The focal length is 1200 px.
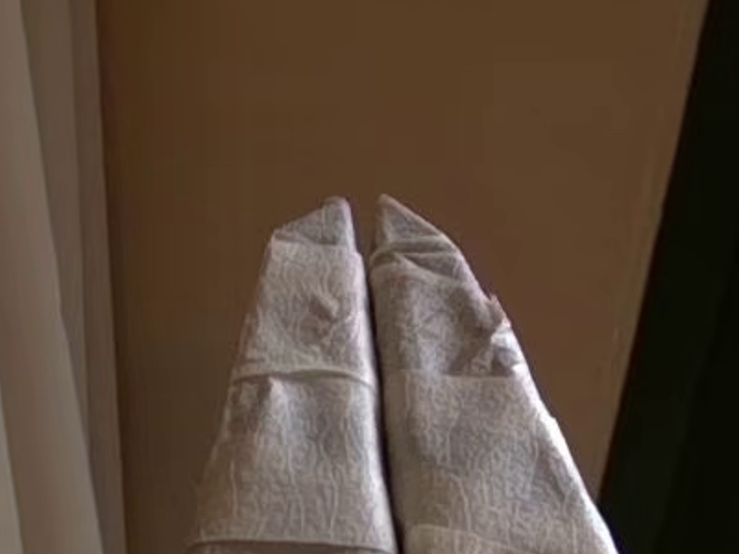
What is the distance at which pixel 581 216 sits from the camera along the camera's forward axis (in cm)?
47.0

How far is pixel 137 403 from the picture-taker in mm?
575

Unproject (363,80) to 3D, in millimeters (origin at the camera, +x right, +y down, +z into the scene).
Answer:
(-4, -74, 466)

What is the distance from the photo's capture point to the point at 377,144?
476 millimetres

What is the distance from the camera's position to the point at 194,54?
478 millimetres

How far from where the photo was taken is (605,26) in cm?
43.2

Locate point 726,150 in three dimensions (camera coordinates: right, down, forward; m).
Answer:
(0.150, -0.052, 0.526)

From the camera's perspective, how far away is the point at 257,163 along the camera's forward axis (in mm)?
494

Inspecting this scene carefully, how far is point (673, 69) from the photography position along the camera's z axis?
0.436 metres

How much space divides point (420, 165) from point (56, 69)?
0.145m

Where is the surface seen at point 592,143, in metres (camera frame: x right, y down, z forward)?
(0.081, -0.048, 0.453)

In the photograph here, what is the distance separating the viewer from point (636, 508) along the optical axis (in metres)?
0.621

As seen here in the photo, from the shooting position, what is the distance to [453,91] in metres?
0.457
